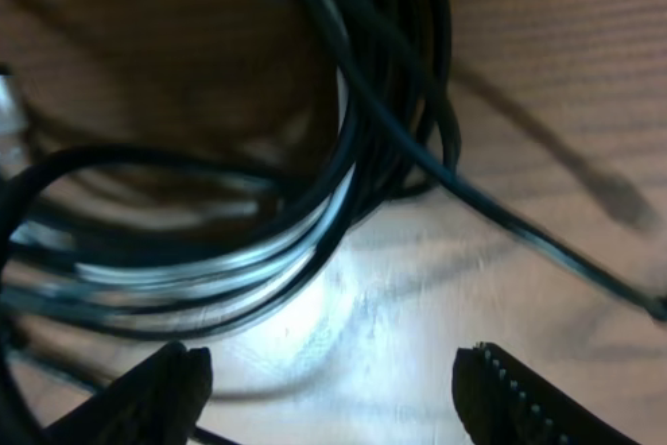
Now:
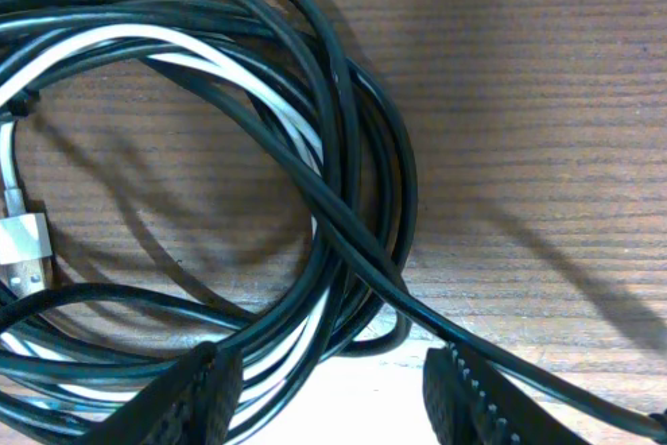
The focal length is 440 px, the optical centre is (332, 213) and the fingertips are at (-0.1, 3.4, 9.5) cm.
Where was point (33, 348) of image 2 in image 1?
[30, 234]
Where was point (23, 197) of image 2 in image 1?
out of view
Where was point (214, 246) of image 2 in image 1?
[212, 110]
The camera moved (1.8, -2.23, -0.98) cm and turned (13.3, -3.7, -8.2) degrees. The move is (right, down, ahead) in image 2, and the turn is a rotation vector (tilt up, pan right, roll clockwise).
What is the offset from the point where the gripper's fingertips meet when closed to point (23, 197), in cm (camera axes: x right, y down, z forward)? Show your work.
In image 1: out of view, so can't triangulate
Depth ≈ 13.2 cm
Right of the camera = (x − centre x) × depth / focal length = (23 − 332) × 13.2 / 440 = -9.3 cm
Down from the camera = (y − centre y) × depth / focal length = (197 − 213) × 13.2 / 440 = -0.5 cm
From the fingertips = (right, down, depth) − fingertips = (-9.3, -0.5, 13.2) − (-0.1, 3.4, 9.5) = (-9.2, -3.9, 3.7) cm
Between the fingers? no
